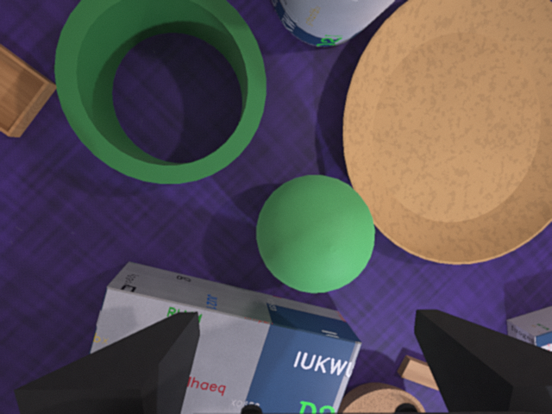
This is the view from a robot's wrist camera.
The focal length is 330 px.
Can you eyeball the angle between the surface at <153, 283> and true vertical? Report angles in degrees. 0
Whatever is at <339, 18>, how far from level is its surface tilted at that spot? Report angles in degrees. 90
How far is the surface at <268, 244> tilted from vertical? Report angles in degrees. 28
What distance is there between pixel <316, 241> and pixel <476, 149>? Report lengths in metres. 0.15
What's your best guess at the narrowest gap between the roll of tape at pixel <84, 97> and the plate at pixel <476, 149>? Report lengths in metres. 0.05
